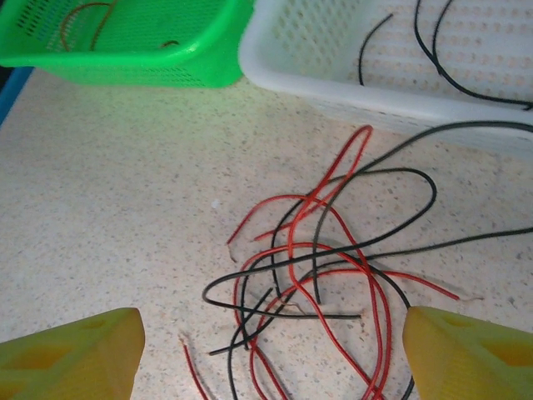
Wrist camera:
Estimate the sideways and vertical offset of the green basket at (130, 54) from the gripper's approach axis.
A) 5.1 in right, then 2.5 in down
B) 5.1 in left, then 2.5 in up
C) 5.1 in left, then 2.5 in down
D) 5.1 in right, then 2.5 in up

B) 5.1 in left, then 2.5 in up

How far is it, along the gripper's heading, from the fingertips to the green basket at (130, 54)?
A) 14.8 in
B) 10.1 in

B) 10.1 in

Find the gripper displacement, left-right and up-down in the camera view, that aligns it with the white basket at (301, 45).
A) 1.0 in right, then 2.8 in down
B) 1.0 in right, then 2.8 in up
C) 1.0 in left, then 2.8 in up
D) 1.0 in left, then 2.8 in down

B) 1.0 in right, then 2.8 in up

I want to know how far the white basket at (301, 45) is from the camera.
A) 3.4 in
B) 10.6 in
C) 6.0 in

B) 10.6 in

